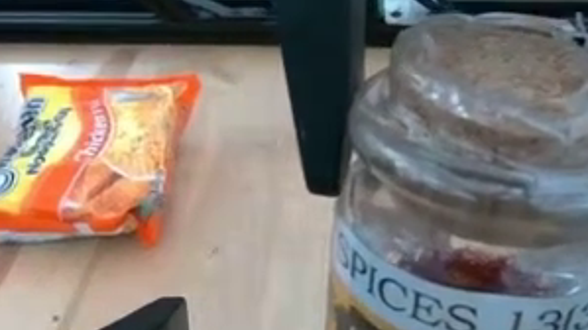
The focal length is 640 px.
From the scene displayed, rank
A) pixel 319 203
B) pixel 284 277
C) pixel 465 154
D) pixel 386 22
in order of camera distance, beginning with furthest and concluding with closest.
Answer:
1. pixel 386 22
2. pixel 319 203
3. pixel 284 277
4. pixel 465 154

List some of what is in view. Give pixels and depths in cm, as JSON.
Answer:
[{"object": "upright saffron jar", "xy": [496, 248], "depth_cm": 7.0}]

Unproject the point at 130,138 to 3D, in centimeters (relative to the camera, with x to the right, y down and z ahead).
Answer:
(-9.6, -1.5, 37.9)

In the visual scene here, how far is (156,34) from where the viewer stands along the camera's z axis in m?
0.56

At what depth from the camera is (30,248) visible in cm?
35.7

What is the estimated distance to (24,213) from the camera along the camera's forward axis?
0.34 meters

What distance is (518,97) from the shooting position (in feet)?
0.22

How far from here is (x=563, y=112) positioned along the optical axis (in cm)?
6.6

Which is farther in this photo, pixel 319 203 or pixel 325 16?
pixel 319 203

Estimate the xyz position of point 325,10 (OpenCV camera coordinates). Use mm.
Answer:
(4, -18, 77)

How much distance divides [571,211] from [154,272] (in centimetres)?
29.7

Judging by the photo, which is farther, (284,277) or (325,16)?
(284,277)

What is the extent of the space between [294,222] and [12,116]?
0.24 meters

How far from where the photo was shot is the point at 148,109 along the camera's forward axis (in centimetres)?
40.2

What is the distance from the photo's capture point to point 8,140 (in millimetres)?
448

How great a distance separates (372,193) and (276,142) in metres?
0.36

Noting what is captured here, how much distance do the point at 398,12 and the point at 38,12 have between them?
32.0 centimetres

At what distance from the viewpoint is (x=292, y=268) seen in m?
0.34
